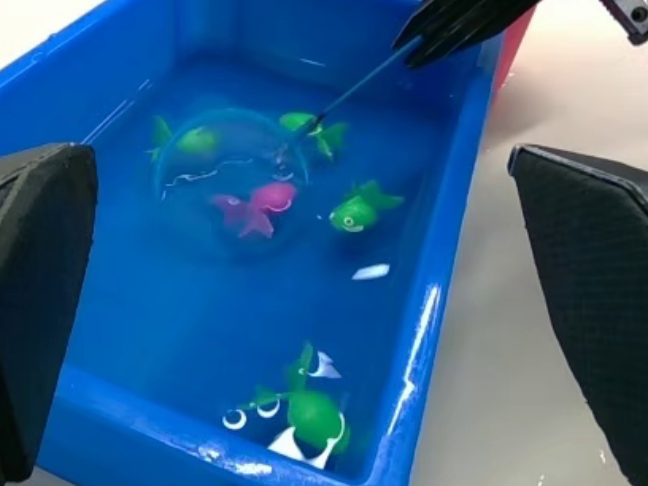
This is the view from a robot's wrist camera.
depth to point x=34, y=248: 6.6 centimeters
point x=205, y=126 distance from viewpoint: 30.9 centimeters
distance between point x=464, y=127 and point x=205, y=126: 14.0 centimeters
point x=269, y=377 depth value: 22.3 centimeters
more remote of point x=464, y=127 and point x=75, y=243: point x=464, y=127
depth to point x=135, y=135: 31.4 centimeters
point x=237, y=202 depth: 27.5 centimeters
